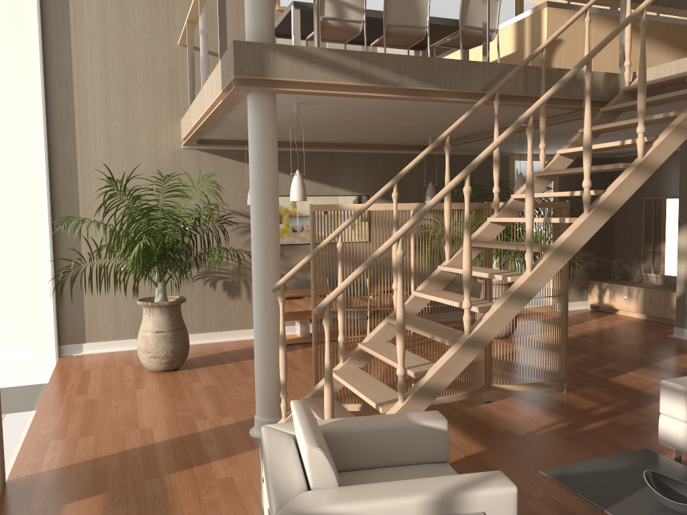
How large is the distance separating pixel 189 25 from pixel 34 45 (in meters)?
1.52

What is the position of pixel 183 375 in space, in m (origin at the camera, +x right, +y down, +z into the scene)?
(-1.58, 1.17, 5.86)

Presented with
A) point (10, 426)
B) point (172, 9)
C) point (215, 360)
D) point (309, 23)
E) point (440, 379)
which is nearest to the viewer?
point (440, 379)

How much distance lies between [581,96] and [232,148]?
4108 mm

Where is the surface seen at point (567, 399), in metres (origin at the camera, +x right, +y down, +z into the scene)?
(1.87, 1.18, 4.95)

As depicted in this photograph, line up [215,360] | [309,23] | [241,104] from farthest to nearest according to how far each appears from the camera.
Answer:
1. [215,360]
2. [309,23]
3. [241,104]

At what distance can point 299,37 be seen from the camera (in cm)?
526

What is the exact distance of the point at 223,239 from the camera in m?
7.34

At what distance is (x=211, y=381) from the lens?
5631mm

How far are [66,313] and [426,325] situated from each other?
15.5 ft

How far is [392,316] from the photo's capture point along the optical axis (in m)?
4.20

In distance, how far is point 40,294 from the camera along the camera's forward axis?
5547 millimetres

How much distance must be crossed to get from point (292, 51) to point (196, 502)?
2855 mm

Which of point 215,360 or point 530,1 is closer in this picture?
point 215,360

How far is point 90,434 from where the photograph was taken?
4.33m

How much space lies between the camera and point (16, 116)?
4.63m

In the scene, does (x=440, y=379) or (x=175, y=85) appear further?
(x=175, y=85)

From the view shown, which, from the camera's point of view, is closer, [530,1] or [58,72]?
[58,72]

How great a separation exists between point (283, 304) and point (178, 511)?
4.53 ft

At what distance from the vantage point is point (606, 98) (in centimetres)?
493

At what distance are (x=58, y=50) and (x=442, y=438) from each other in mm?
6078

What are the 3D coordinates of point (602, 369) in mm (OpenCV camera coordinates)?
(2553, 1100, 5858)

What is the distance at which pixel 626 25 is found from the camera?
11.9 feet
